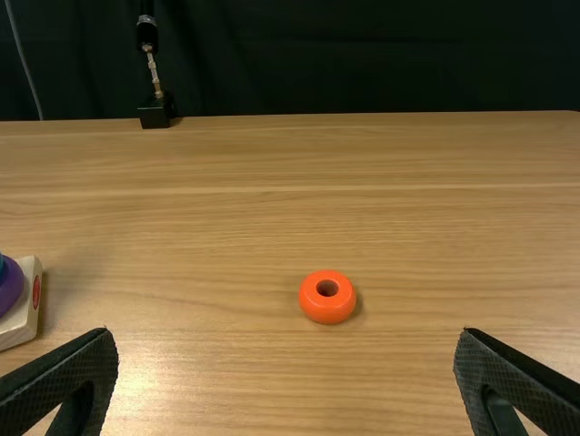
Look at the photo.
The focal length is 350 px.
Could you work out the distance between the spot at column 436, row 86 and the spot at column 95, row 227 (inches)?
24.2 inches
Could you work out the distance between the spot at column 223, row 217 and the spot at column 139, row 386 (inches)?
7.3 inches
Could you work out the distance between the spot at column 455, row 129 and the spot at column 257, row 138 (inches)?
11.9 inches
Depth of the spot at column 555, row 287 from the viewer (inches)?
11.4 inches
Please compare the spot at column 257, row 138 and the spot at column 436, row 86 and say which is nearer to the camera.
the spot at column 257, row 138
